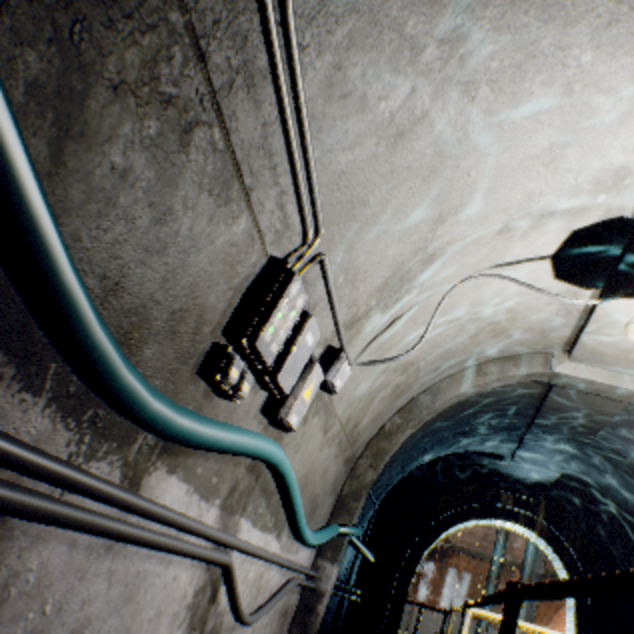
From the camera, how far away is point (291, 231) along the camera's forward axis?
2833mm

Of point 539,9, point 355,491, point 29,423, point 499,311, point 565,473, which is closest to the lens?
point 29,423

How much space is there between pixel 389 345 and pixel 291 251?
204 cm

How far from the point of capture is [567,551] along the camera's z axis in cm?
1172

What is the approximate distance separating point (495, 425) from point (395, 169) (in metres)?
6.26

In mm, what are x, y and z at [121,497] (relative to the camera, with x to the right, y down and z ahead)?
(-583, 558, 2035)

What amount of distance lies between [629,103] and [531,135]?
1.72ft

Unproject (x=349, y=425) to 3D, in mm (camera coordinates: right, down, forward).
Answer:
(291, 905, 5255)

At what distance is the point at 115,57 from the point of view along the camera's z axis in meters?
1.55

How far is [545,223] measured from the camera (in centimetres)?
419

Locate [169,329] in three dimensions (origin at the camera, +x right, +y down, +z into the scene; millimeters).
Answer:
(-478, 49, 2246)

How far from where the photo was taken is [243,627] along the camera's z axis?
4155 mm

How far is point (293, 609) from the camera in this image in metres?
5.50

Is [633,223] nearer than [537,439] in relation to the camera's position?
Yes

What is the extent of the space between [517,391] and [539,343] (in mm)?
1441

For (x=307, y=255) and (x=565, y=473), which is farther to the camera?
(x=565, y=473)

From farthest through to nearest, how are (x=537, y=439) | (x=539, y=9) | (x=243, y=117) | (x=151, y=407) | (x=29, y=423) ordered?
(x=537, y=439) → (x=539, y=9) → (x=243, y=117) → (x=151, y=407) → (x=29, y=423)

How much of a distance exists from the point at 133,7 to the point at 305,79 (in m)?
0.83

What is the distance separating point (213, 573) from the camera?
3.37m

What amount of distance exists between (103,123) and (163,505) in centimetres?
140

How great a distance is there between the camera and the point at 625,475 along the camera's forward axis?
27.6 feet

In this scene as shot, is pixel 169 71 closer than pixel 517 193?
Yes

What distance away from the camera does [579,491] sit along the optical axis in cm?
1032
